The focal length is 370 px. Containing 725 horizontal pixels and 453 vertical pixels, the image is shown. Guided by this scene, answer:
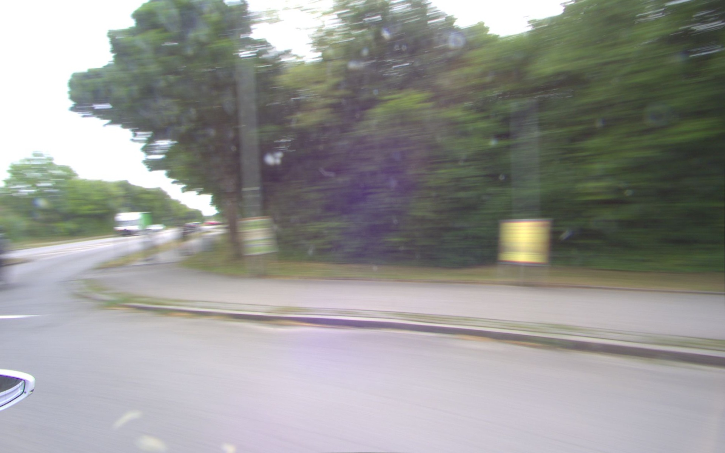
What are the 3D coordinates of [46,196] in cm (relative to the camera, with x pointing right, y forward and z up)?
(-3925, 4593, 439)

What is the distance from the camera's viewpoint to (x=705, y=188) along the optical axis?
727 cm

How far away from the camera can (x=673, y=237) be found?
7545 millimetres

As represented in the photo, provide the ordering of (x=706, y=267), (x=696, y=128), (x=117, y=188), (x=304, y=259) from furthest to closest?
1. (x=117, y=188)
2. (x=304, y=259)
3. (x=706, y=267)
4. (x=696, y=128)

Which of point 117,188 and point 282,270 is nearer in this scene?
point 282,270

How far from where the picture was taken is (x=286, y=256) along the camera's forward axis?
12.3 m

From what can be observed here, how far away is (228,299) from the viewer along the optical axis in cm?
716

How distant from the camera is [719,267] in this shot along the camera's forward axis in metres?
7.08

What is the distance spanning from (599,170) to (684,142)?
142 centimetres

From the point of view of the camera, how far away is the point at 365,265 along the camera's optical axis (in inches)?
408

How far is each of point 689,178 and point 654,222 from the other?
1084 millimetres

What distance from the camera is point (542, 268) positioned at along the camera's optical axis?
823 cm

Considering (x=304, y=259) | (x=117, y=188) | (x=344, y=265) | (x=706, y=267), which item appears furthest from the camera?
(x=117, y=188)

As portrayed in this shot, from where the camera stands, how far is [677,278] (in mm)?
7065

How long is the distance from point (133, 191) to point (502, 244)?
85.1 metres

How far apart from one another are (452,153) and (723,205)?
534cm

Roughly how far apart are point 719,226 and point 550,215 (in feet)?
10.3

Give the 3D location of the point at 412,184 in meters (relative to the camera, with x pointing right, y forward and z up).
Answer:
(1.24, 9.29, 1.17)

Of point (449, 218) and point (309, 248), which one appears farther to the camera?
point (309, 248)

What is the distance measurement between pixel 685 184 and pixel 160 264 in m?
16.5

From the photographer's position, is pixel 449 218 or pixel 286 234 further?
pixel 286 234

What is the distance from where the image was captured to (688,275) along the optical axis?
7.16m

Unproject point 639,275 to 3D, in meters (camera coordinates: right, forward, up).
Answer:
(5.57, 7.46, -0.81)
